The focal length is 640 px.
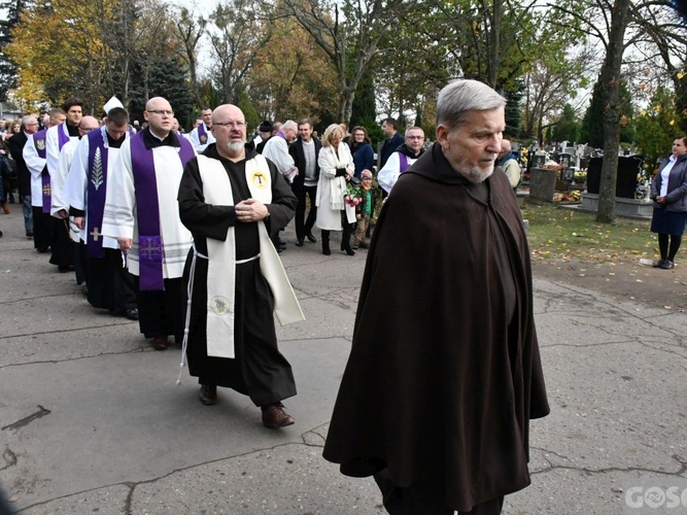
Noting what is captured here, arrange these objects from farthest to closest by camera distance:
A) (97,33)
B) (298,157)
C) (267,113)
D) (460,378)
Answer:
(267,113), (97,33), (298,157), (460,378)

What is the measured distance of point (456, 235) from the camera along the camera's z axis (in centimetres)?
242

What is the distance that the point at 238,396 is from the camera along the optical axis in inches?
182

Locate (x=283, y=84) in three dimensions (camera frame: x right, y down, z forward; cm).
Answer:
(-393, -1134, 4214)

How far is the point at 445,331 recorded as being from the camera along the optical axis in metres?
2.41

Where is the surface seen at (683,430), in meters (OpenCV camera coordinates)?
(2.27, 1.15, 4.25)

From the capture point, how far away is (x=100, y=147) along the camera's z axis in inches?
249

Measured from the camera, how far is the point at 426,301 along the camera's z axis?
8.09 ft

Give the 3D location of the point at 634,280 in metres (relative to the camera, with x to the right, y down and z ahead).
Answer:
(4.01, 0.32, 8.75)

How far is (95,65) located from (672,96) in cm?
2460

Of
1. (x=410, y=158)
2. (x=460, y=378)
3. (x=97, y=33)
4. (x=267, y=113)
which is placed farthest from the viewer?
(x=267, y=113)

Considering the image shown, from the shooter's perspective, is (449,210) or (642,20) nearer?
(449,210)

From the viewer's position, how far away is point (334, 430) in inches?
105

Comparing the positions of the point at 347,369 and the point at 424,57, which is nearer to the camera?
the point at 347,369

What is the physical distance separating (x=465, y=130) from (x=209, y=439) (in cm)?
255

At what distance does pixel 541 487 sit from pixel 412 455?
1.39 metres

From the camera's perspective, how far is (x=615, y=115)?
47.4ft

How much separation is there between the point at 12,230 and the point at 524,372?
39.3 ft

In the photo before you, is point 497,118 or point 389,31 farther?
point 389,31

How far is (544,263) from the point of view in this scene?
990cm

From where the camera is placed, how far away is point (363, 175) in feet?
33.5

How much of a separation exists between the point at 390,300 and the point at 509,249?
0.52 meters

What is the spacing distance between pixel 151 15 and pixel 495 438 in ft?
101
